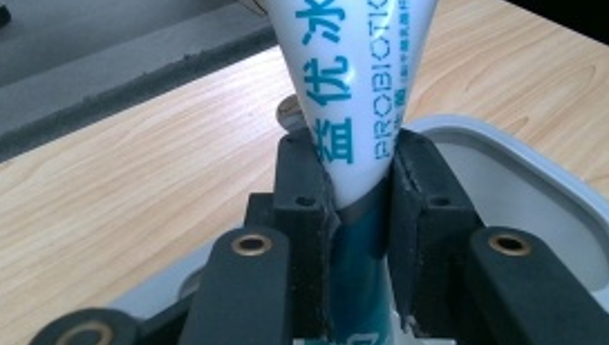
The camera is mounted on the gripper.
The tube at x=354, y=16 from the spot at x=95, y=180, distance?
about 10.1 inches
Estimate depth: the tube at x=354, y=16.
about 3.1 inches
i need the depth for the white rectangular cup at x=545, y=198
about 5.9 inches
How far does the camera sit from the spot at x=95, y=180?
about 11.5 inches
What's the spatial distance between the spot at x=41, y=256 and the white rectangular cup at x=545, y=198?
about 9.5 inches
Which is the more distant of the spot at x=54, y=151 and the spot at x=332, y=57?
the spot at x=54, y=151
